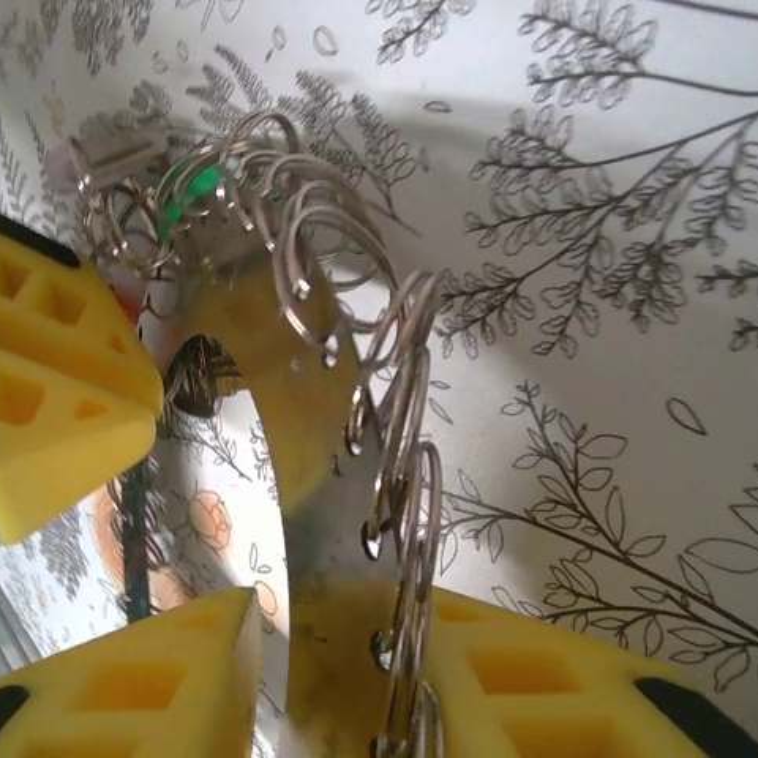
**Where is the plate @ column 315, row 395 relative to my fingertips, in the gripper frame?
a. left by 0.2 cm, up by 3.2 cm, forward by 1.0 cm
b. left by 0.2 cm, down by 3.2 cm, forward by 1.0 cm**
a

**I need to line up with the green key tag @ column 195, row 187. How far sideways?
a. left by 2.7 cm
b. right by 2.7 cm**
a

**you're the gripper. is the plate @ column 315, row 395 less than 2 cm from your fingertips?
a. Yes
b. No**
b

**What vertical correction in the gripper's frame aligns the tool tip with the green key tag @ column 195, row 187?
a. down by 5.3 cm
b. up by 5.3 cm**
b

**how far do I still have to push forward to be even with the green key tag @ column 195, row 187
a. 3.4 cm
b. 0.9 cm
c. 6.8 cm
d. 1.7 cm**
c

